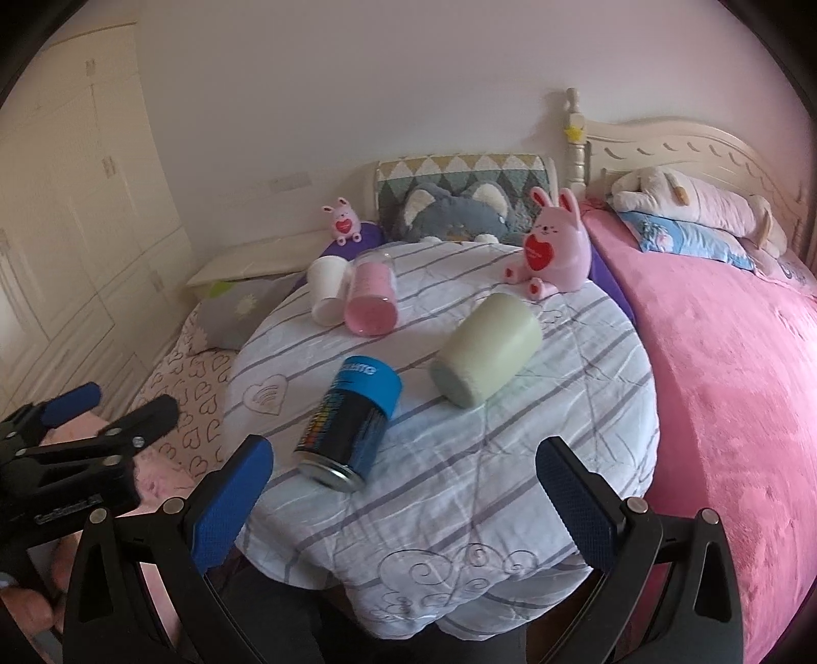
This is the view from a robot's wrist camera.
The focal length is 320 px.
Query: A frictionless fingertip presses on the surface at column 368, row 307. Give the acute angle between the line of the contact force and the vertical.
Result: ~84 deg
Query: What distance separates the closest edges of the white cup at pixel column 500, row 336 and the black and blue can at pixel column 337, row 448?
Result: ~29 millimeters
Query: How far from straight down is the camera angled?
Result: ~52 deg
